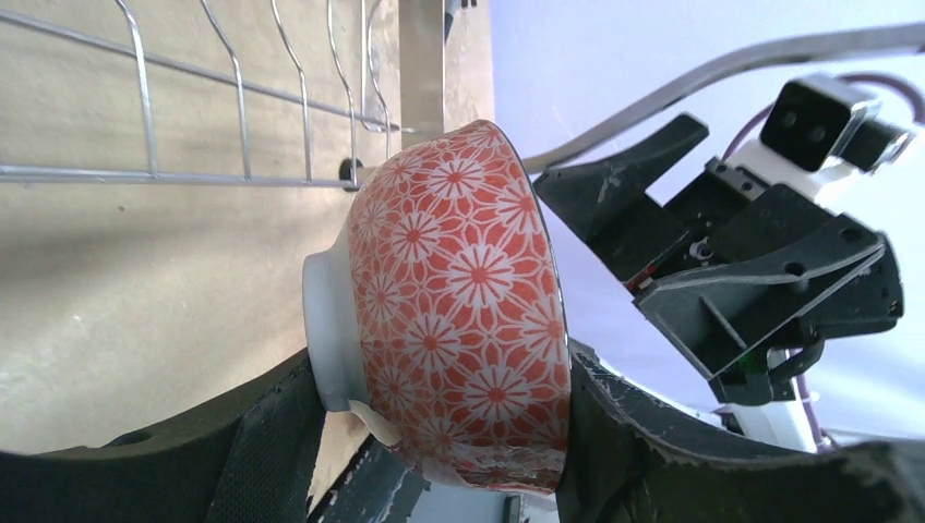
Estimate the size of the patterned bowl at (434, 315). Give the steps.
True span ~ 8.3 cm
Edge pixels: (414, 146), (454, 484)
Span in pixels = sqrt((454 - 414)**2 + (484 - 146)**2) = 340 px
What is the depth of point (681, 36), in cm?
59.6
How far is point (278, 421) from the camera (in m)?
0.103
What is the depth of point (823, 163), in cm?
25.0
